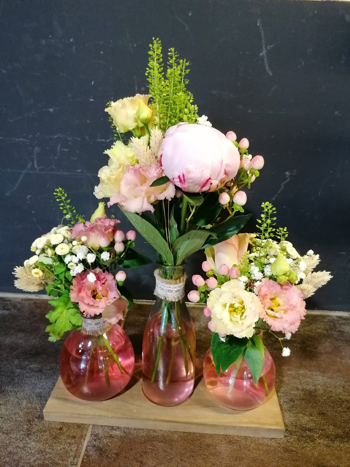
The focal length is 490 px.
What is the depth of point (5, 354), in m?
0.762
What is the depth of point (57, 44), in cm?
75.4
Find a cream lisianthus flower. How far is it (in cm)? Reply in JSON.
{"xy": [233, 309], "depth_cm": 55.6}
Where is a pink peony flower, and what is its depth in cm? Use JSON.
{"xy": [198, 158], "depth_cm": 48.8}
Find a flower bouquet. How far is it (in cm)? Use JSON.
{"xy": [173, 204], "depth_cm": 58.6}
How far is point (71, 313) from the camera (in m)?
0.620
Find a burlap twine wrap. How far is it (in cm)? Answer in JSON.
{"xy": [169, 287], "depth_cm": 60.3}
